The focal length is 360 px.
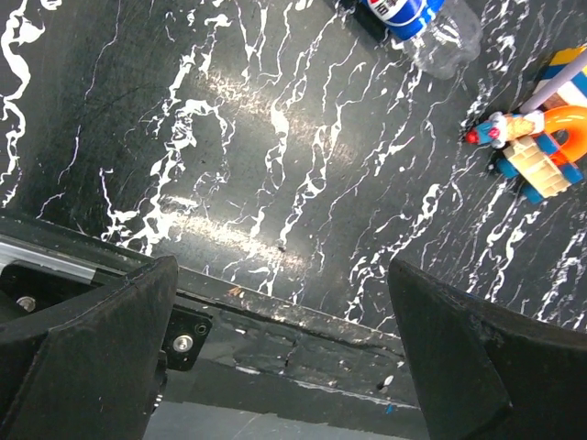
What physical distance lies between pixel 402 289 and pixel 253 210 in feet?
0.843

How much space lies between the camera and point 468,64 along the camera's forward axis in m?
0.409

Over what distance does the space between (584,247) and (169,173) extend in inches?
24.91

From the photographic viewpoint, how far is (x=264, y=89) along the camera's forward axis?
345mm

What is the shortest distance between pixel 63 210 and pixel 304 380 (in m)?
0.340

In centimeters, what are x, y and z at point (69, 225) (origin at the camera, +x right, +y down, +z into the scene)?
(-19.7, 0.3, 32.3)

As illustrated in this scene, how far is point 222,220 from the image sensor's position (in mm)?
367

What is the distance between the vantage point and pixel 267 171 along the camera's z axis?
1.209 ft

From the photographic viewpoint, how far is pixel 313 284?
42.2cm

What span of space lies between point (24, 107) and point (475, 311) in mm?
349

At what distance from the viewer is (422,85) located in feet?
1.303

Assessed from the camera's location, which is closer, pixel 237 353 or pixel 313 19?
pixel 313 19

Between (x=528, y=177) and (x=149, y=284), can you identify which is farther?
(x=528, y=177)

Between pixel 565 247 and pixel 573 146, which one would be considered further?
pixel 565 247

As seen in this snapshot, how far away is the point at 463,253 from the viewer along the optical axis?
485 millimetres

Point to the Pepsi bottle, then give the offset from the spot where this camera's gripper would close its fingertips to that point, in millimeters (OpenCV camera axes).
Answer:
(417, 18), offset (121, -203, 173)

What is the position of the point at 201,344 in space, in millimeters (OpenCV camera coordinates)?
(-94, 134, 395)

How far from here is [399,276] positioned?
136mm
